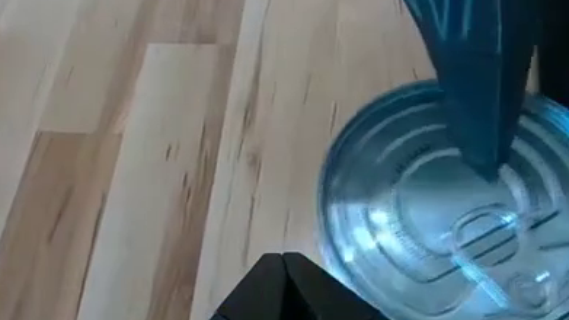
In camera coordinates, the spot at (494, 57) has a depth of 13 centimetres.
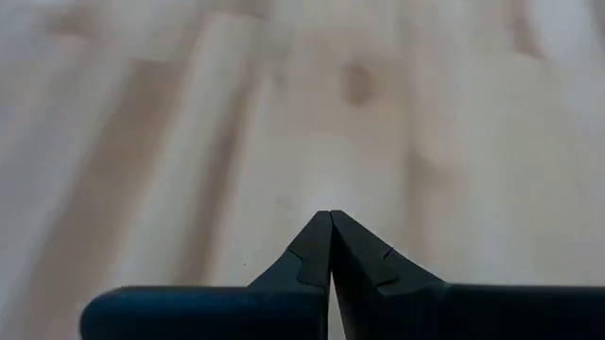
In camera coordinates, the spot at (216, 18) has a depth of 22 centimetres.
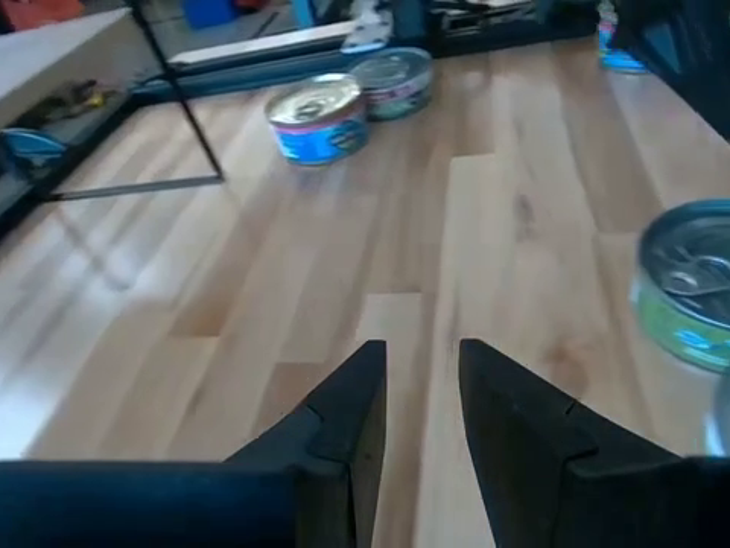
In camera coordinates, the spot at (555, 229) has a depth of 30 centimetres.
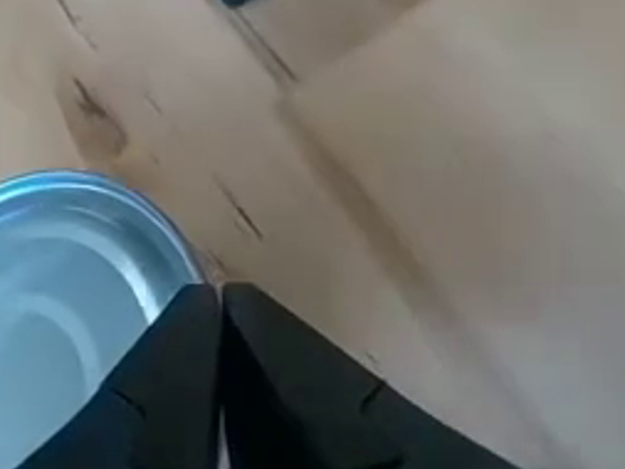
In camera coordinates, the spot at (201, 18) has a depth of 19 centimetres.
